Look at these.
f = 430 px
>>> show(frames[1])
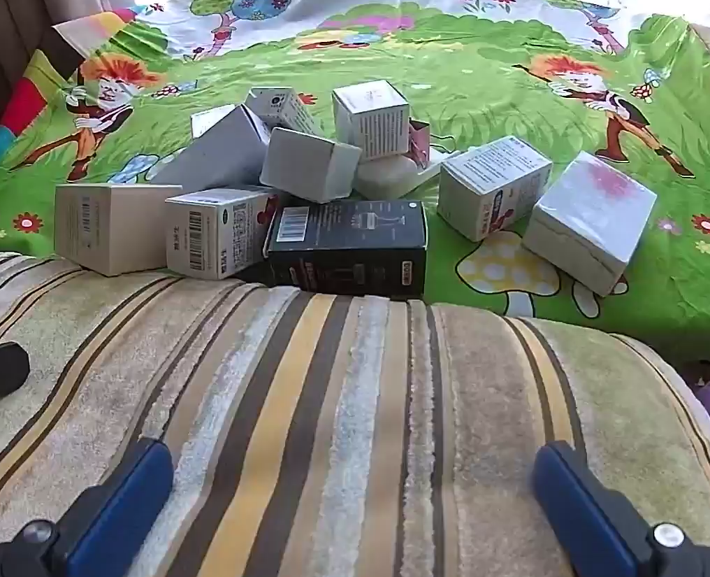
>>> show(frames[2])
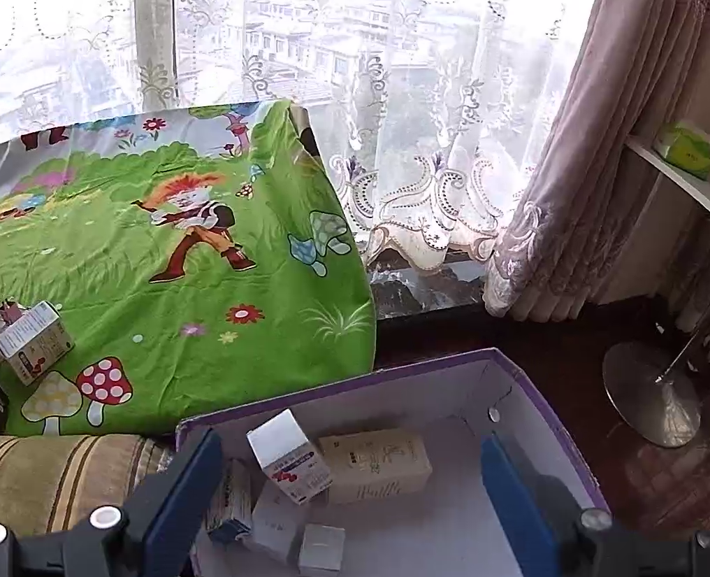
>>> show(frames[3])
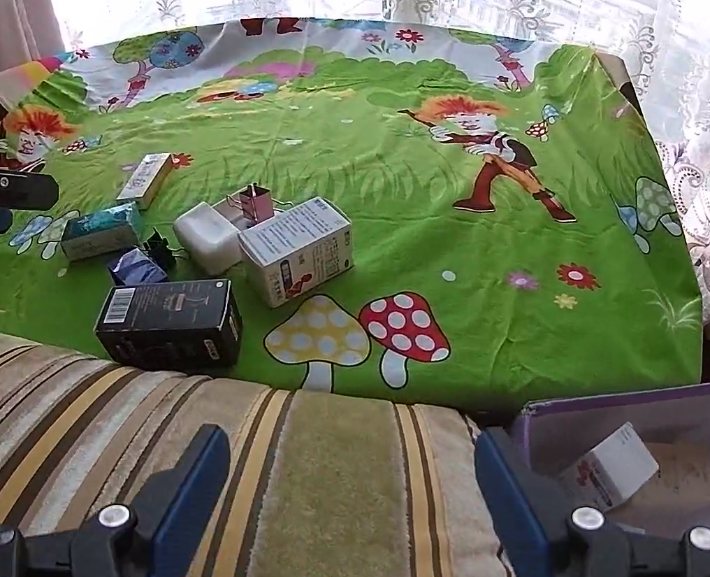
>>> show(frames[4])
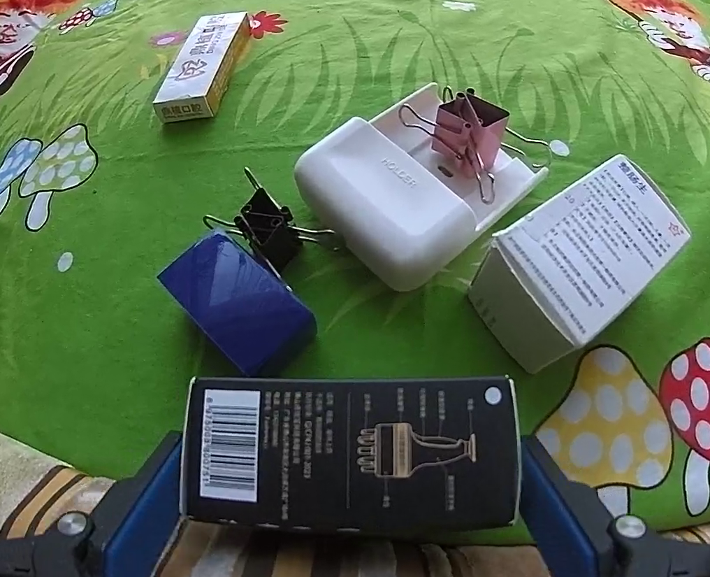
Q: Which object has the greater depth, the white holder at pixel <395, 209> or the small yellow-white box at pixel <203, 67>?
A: the small yellow-white box
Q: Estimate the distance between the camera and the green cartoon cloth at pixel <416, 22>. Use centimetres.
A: 22 cm
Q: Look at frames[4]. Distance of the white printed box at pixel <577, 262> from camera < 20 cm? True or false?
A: true
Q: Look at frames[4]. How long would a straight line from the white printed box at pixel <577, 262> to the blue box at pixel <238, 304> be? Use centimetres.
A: 10 cm
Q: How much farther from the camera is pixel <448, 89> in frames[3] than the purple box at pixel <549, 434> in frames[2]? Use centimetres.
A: 20 cm
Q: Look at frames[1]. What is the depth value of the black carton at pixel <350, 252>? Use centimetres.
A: 22 cm
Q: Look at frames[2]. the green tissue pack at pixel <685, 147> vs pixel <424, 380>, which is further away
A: the green tissue pack at pixel <685, 147>
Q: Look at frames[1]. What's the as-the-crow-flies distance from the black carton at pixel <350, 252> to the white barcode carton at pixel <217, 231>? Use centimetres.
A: 7 cm
